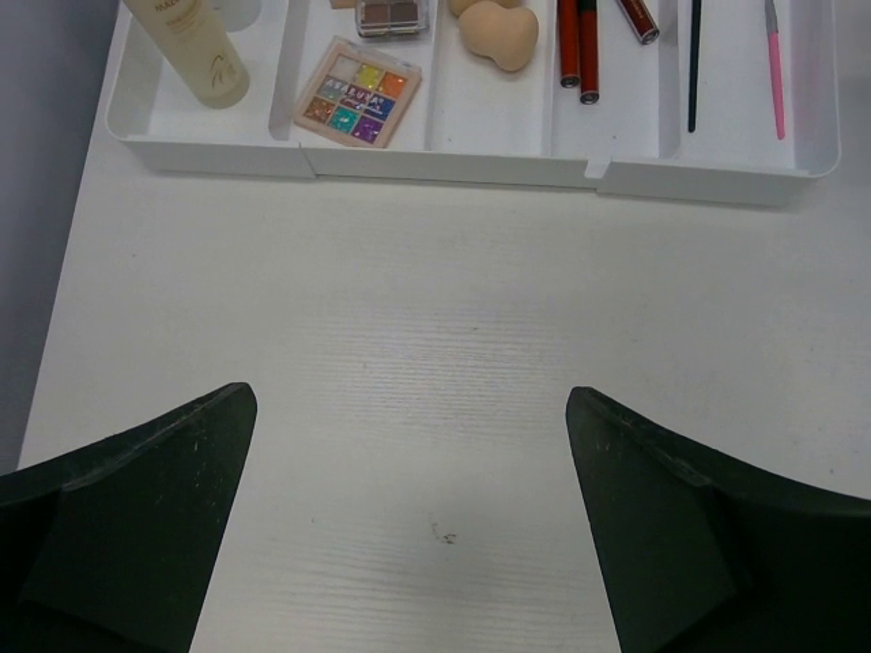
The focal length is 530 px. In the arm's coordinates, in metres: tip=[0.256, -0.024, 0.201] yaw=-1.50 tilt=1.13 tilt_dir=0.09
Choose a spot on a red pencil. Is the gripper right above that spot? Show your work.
Red pencil: at (591, 27)
Going straight down, the gripper lands at: (433, 434)
Error right in the picture ~ 0.110 m
Error up in the picture ~ 0.279 m
Picture right, in the arm's axes = (cos(yaw), sin(yaw)) = (cos(-1.50), sin(-1.50)) = (0.071, -0.997)
Picture up, in the arm's axes = (-sin(yaw), cos(yaw)) = (0.997, 0.071)
Move = error right * picture right + error up * picture up = 0.110 * (0.071, -0.997) + 0.279 * (0.997, 0.071) = (0.286, -0.090) m
New position = tip + move = (0.256, -0.024) + (0.286, -0.090) = (0.542, -0.114) m
Distance to move = sqrt(0.286**2 + (-0.090)**2) = 0.300 m
Lined up (within 0.02 m)? 0.300 >= 0.02, so no
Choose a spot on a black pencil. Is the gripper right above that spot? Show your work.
Black pencil: at (694, 114)
Going straight down, the gripper lands at: (433, 434)
Error right in the picture ~ 0.179 m
Error up in the picture ~ 0.214 m
Picture right, in the arm's axes = (cos(yaw), sin(yaw)) = (cos(-1.50), sin(-1.50)) = (0.071, -0.997)
Picture up, in the arm's axes = (-sin(yaw), cos(yaw)) = (0.997, 0.071)
Move = error right * picture right + error up * picture up = 0.179 * (0.071, -0.997) + 0.214 * (0.997, 0.071) = (0.226, -0.163) m
New position = tip + move = (0.256, -0.024) + (0.226, -0.163) = (0.482, -0.187) m
Distance to move = sqrt(0.226**2 + (-0.163)**2) = 0.279 m
Lined up (within 0.02 m)? 0.279 >= 0.02, so no
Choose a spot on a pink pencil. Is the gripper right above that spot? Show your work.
Pink pencil: at (779, 119)
Going straight down, the gripper lands at: (433, 434)
Error right in the picture ~ 0.234 m
Error up in the picture ~ 0.210 m
Picture right, in the arm's axes = (cos(yaw), sin(yaw)) = (cos(-1.50), sin(-1.50)) = (0.071, -0.997)
Picture up, in the arm's axes = (-sin(yaw), cos(yaw)) = (0.997, 0.071)
Move = error right * picture right + error up * picture up = 0.234 * (0.071, -0.997) + 0.210 * (0.997, 0.071) = (0.226, -0.218) m
New position = tip + move = (0.256, -0.024) + (0.226, -0.218) = (0.482, -0.242) m
Distance to move = sqrt(0.226**2 + (-0.218)**2) = 0.314 m
Lined up (within 0.02 m)? 0.314 >= 0.02, so no
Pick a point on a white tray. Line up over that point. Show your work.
White tray: at (479, 123)
Going straight down, the gripper lands at: (433, 434)
Error right in the picture ~ 0.031 m
Error up in the picture ~ 0.213 m
Picture right, in the arm's axes = (cos(yaw), sin(yaw)) = (cos(-1.50), sin(-1.50)) = (0.071, -0.997)
Picture up, in the arm's axes = (-sin(yaw), cos(yaw)) = (0.997, 0.071)
Move = error right * picture right + error up * picture up = 0.031 * (0.071, -0.997) + 0.213 * (0.997, 0.071) = (0.215, -0.016) m
New position = tip + move = (0.256, -0.024) + (0.215, -0.016) = (0.471, -0.040) m
Distance to move = sqrt(0.215**2 + (-0.016)**2) = 0.216 m
Lined up to begin with (within 0.02 m)? 0.216 >= 0.02, so no
